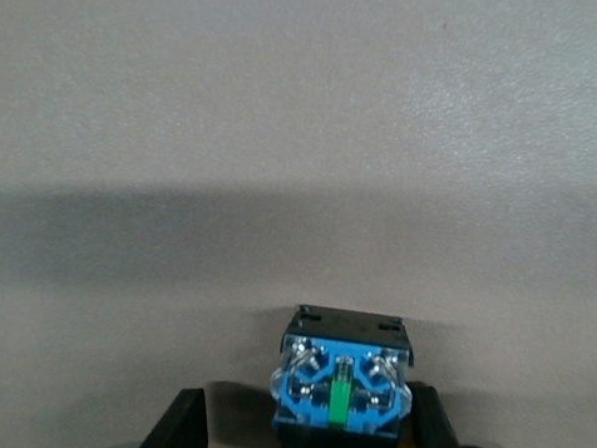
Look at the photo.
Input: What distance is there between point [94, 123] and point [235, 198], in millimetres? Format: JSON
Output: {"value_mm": 49}
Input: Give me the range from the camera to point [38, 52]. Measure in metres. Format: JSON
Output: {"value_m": 0.155}
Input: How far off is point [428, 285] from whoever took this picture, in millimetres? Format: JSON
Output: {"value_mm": 145}
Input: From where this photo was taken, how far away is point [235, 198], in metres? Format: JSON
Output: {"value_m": 0.151}
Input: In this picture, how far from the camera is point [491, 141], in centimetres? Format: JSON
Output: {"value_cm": 13.8}
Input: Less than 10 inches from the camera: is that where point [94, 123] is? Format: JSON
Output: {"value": true}
